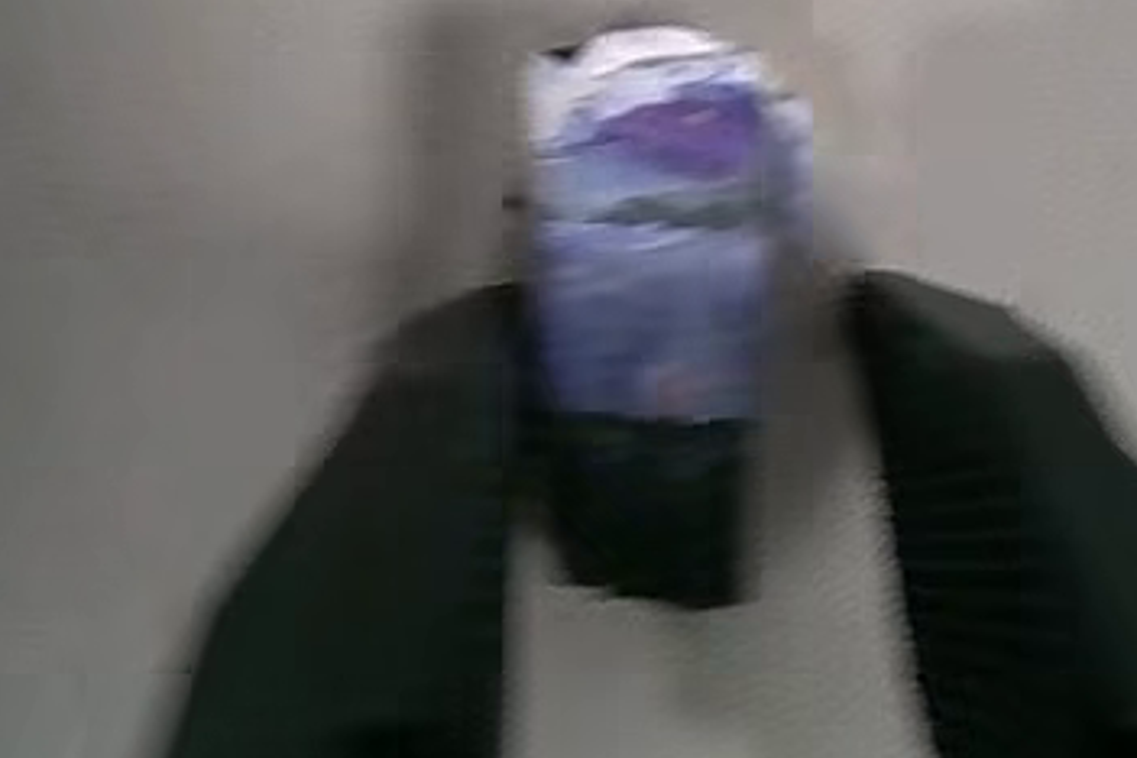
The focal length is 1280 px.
> Determine the physical width of the small purplish block near (665, 192). Roughly is fine. Tell me briefly.
Around 2 cm across.
> Looking at this picture, how long is the small purplish block near (665, 192)? Roughly is fine. Tell me briefly.
Roughly 4 cm.
